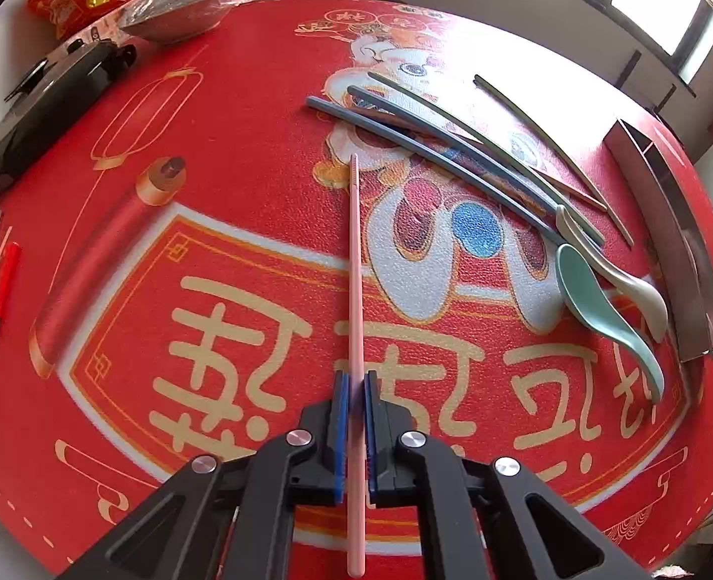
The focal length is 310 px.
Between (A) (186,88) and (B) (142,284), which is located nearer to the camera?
(B) (142,284)

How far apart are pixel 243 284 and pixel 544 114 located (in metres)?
0.33

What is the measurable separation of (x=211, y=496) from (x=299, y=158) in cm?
18.1

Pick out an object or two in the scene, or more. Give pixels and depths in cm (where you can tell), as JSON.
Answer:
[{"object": "pink chopstick", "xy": [353, 267], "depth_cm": 15.0}, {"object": "red lighter", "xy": [5, 287]}, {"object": "mint spoon", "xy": [601, 307], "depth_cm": 14.5}, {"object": "white spoon", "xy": [626, 279]}, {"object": "black lidded pan", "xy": [41, 113]}]

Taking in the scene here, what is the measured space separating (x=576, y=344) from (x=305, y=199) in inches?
7.07

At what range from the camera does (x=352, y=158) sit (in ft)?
0.59

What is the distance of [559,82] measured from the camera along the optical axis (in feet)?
0.97

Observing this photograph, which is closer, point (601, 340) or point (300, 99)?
point (601, 340)

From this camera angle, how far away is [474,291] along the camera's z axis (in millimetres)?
152

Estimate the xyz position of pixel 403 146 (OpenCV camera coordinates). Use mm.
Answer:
(32, -96, 189)

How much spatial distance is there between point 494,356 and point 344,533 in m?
0.11

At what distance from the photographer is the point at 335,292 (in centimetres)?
14.6

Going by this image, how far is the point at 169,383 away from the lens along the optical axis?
0.12 meters

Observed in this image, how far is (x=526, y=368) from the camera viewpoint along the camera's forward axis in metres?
0.14

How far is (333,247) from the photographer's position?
0.15 metres

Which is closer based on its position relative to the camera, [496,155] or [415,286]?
[415,286]

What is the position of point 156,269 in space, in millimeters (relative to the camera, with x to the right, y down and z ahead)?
(-110, -12, 143)

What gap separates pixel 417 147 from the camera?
18.4cm
